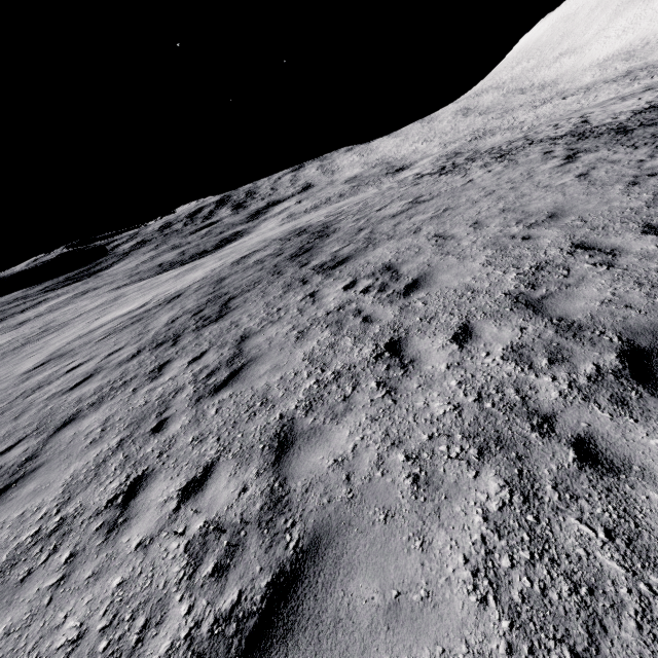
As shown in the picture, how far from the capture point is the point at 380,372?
4.73 m

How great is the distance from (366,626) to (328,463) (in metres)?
1.49

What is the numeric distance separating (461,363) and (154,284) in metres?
23.7

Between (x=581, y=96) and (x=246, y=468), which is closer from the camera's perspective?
(x=246, y=468)

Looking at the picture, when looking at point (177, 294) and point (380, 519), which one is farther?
point (177, 294)

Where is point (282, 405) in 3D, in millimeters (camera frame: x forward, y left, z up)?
(4852, 690, -1130)

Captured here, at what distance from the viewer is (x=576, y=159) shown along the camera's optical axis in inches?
485

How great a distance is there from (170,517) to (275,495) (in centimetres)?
129

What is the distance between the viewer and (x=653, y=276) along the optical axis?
4562mm

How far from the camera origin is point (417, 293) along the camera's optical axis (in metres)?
6.64

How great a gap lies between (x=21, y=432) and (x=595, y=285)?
37.9 feet

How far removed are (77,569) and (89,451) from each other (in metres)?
2.55

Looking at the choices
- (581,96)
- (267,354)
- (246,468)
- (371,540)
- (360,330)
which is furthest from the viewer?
(581,96)

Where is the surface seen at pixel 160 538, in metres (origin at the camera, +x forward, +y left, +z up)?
(3.50, 1.79, -2.22)

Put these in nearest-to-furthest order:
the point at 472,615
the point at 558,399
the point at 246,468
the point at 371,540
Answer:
the point at 472,615
the point at 371,540
the point at 558,399
the point at 246,468

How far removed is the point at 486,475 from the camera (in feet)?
9.50

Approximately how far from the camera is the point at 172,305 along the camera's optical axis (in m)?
13.9

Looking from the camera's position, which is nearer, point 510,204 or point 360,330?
point 360,330

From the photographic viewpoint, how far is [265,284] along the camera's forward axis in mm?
11617

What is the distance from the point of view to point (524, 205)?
940cm

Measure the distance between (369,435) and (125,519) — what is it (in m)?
3.07

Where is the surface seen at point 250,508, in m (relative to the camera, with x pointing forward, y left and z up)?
(3.44, 0.82, -1.88)

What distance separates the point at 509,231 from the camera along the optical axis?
7.93 metres
